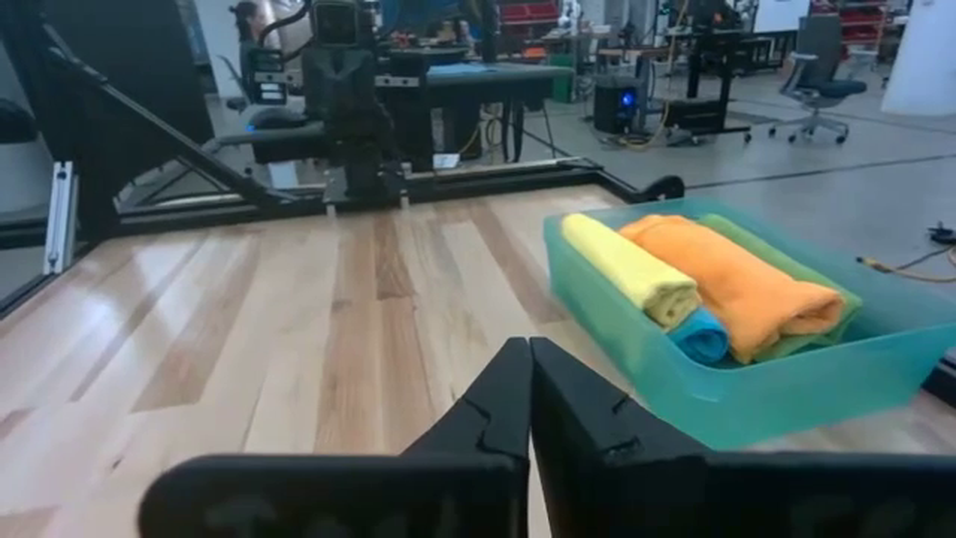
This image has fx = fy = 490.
- lateral correction for the blue towel near (698, 335): right
- the orange towel near (768, 307) distance along gripper axis: 21.4 centimetres
- the green towel near (714, 221) depth: 46.2 centimetres
- the green towel near (714, 221) side-to-side offset: right by 21.3 centimetres
